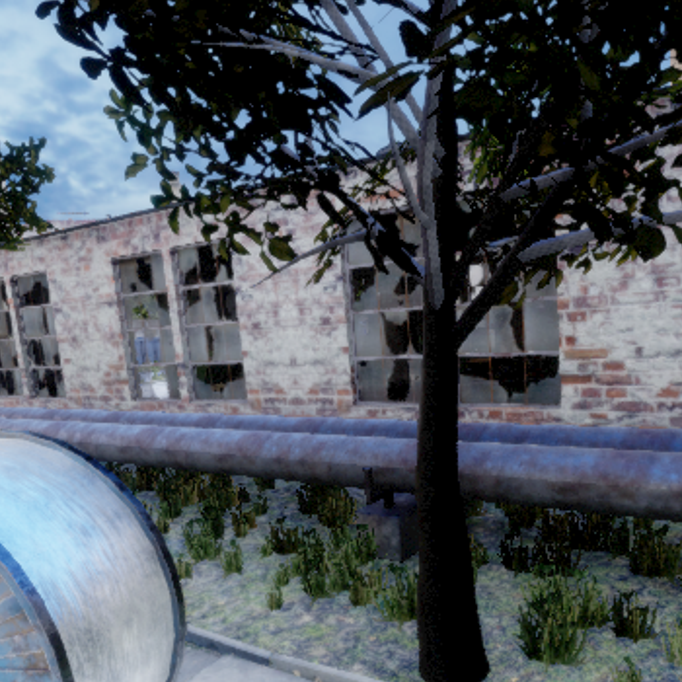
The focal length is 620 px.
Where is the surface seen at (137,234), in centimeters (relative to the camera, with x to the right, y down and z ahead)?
(-414, -211, 1397)

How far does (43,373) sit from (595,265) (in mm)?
17361

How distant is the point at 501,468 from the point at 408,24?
12.3 ft

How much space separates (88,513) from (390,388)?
10.9 m

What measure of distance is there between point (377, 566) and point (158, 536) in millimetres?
3386

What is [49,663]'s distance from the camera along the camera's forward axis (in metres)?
2.77

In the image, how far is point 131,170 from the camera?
5.43m

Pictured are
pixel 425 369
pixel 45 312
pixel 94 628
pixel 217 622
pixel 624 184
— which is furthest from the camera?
pixel 45 312

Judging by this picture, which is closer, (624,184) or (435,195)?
(435,195)

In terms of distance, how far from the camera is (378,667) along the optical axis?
4.43 m

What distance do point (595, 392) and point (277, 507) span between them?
4.78 m

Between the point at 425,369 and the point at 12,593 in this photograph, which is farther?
the point at 425,369

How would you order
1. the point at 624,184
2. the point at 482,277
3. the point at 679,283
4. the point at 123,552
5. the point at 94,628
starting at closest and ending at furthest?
the point at 94,628, the point at 123,552, the point at 624,184, the point at 679,283, the point at 482,277

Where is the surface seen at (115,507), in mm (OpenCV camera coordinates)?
(-1223, 938, 3518)

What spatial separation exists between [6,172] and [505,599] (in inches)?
466

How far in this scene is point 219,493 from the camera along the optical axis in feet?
28.8

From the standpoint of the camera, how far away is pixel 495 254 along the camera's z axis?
58.5 ft

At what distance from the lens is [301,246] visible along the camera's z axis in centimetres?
1127

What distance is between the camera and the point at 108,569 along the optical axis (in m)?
3.22

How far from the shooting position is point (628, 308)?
7921mm

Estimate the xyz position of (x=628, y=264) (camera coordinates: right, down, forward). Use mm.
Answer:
(3758, -980, 7904)

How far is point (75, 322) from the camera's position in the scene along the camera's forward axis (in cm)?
1571

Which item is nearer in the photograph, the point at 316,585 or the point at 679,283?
the point at 316,585
